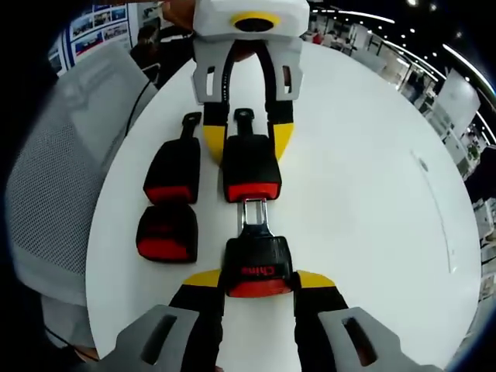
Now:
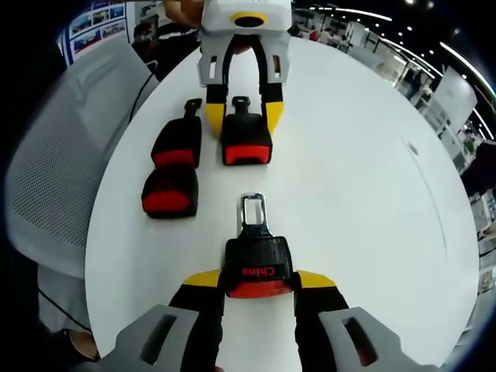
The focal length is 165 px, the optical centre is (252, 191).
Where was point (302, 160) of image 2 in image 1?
[314, 193]
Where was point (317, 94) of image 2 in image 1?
[328, 107]
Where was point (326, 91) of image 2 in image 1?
[337, 102]
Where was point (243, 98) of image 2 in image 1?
[247, 110]
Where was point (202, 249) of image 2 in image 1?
hidden
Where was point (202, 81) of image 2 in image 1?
[198, 98]
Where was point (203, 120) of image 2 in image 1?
[202, 143]
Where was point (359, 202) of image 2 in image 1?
[371, 238]
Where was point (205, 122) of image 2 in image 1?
[204, 145]
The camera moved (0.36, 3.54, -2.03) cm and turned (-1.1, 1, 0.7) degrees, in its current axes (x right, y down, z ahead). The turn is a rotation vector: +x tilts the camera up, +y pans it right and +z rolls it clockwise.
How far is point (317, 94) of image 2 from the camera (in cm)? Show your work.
In image 1: (328, 107)
Lens distortion: too large to triangulate
Estimated depth ≈ 28.7 cm
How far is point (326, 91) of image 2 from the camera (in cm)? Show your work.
In image 1: (337, 102)
Lens distortion: too large to triangulate
Estimated depth ≈ 30.8 cm
